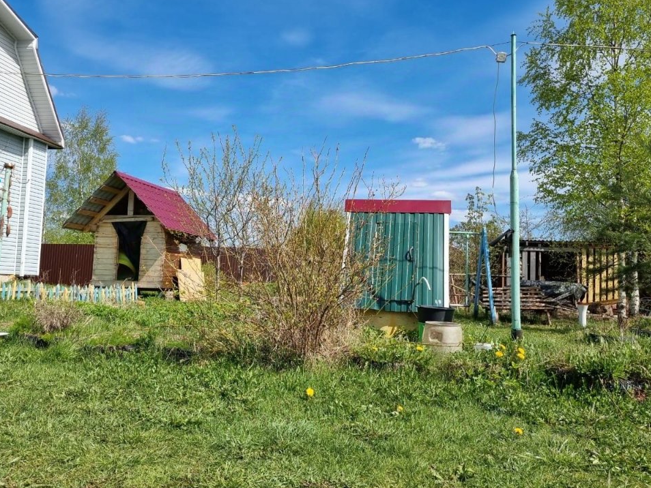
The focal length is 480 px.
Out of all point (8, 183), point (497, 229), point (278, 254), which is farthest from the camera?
point (497, 229)

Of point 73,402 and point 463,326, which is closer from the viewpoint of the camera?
point 73,402

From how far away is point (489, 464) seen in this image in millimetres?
3133

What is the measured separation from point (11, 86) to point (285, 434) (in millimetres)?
13745

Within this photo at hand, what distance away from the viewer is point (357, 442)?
3445mm

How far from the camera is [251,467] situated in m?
3.01

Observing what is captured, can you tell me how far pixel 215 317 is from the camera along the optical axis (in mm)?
5722

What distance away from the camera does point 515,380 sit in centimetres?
472

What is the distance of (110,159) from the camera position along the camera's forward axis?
2580 cm

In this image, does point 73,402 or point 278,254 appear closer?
point 73,402

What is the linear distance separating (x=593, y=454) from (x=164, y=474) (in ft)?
9.42

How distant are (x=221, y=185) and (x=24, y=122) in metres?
5.70

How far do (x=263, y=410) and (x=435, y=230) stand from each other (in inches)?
214

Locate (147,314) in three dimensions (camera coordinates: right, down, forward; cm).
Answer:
(-344, 137, 923)

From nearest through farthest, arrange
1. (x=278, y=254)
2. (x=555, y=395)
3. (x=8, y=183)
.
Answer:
(x=555, y=395) → (x=278, y=254) → (x=8, y=183)

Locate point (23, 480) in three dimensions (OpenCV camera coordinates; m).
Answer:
(-1.77, 1.39, 2.79)

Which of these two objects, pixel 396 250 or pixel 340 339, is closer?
pixel 340 339

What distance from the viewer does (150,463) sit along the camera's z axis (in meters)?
3.05

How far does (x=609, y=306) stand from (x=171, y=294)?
1218cm

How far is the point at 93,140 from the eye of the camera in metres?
25.6

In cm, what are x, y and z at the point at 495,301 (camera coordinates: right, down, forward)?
(405, 137, 1148)

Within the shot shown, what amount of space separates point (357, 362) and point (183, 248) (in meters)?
10.5

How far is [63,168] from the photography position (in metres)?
25.1
